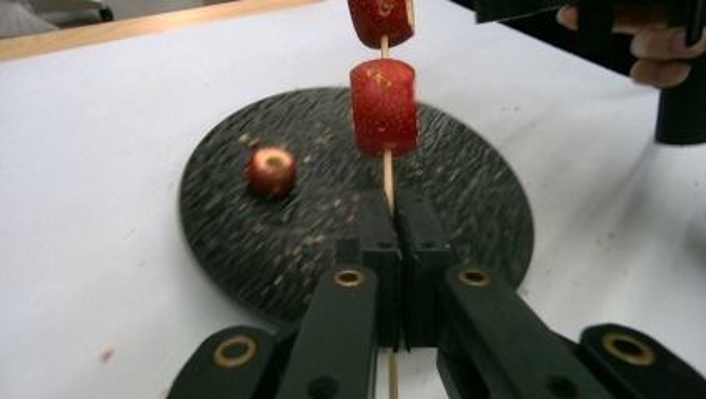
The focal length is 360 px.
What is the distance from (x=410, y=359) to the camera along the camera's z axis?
0.560 feet

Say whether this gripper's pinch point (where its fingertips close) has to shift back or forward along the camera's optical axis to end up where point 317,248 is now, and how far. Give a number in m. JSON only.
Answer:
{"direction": "forward", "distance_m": 0.083}

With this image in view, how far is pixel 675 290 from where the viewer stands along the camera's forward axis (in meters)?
0.217

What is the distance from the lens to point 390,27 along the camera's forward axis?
11.2 cm

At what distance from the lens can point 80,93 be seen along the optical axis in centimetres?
28.3

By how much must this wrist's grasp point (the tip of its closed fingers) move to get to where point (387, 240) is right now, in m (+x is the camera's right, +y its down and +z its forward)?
(-0.003, 0.003, -0.030)

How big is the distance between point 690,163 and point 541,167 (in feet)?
0.483

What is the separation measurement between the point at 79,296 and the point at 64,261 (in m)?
0.025

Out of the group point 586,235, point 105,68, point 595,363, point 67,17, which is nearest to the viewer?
point 595,363

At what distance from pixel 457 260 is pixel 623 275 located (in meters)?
0.206

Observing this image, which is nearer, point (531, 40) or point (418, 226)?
point (418, 226)

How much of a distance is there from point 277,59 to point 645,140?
36.0 centimetres

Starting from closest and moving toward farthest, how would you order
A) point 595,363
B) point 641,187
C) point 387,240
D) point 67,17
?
1. point 595,363
2. point 387,240
3. point 641,187
4. point 67,17

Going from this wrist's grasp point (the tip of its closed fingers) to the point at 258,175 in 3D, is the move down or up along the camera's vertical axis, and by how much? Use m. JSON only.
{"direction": "up", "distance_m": 0.020}

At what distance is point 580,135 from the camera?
32.7 cm

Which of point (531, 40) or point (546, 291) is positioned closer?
point (546, 291)

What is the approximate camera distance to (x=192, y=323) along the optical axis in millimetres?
171

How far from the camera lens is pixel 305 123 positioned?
0.268 meters

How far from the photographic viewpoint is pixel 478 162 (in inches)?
9.91

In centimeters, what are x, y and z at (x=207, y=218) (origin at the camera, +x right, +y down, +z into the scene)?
(-7.6, 1.0, 19.0)

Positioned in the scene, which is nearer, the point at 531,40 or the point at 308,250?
the point at 308,250

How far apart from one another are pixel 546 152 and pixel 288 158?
0.220 metres

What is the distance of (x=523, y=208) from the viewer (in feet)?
0.723

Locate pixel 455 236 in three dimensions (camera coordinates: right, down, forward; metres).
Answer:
(0.061, 0.022, 0.212)

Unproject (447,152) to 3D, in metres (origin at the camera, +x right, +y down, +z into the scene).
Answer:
(0.069, -0.034, 0.262)

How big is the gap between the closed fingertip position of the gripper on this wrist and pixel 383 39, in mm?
58

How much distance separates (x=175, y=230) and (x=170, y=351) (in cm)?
7.1
